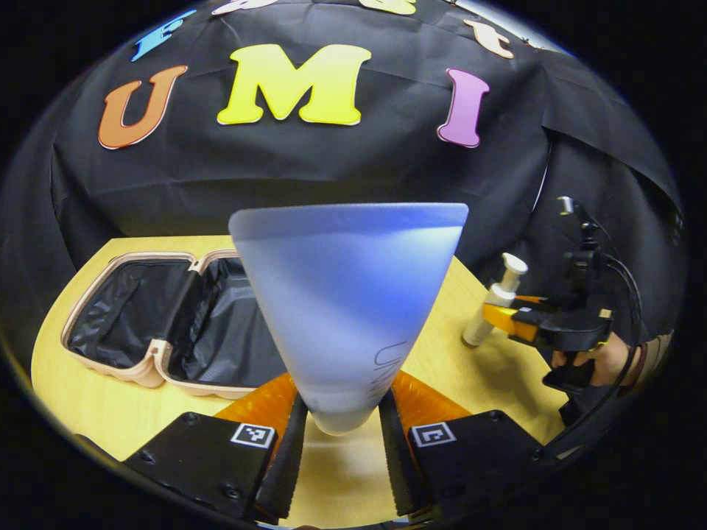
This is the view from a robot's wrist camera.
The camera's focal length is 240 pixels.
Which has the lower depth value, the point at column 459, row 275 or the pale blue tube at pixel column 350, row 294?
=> the pale blue tube at pixel column 350, row 294
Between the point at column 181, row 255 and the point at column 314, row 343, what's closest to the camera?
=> the point at column 314, row 343
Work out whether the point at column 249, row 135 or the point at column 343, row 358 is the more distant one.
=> the point at column 249, row 135
